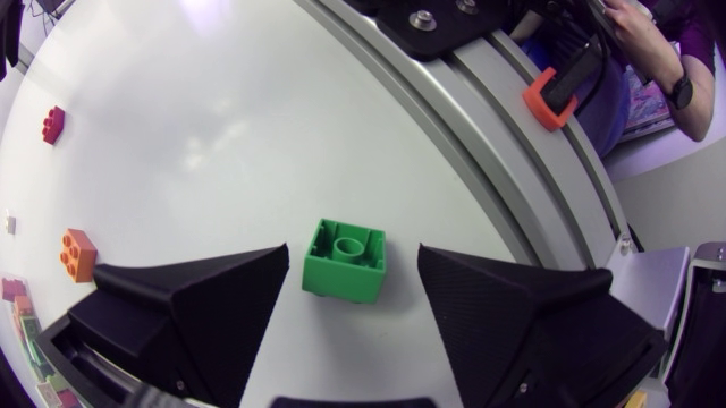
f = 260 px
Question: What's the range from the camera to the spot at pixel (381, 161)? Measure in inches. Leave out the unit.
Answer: 5.5

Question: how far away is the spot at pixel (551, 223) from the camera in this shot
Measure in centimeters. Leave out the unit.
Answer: 9.6

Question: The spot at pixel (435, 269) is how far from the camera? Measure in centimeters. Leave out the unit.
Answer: 8.7

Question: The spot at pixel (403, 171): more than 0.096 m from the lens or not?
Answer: yep

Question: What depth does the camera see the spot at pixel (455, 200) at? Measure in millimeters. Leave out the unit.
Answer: 137

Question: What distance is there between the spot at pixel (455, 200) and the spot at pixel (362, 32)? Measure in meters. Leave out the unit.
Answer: 0.110

